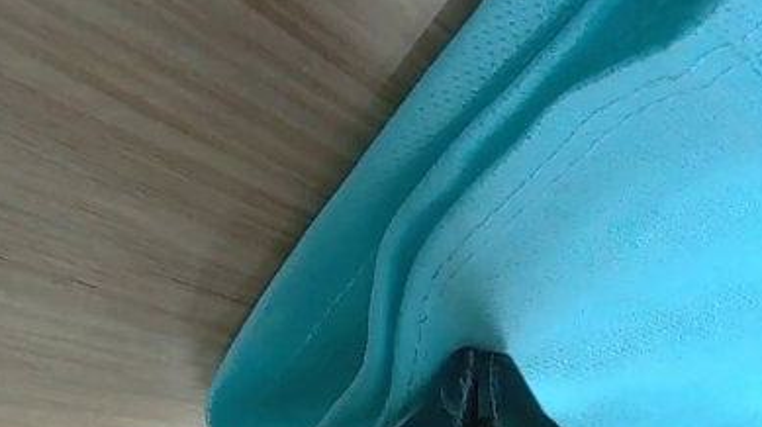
Q: Where is the fabric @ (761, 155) left-right relative to the gripper fingers, and how far? Use centimetres.
A: From here, 4.7cm right.
Q: Would the hand remain short of the fabric following a 3.1cm forward move along its axis? Yes or no?
A: no
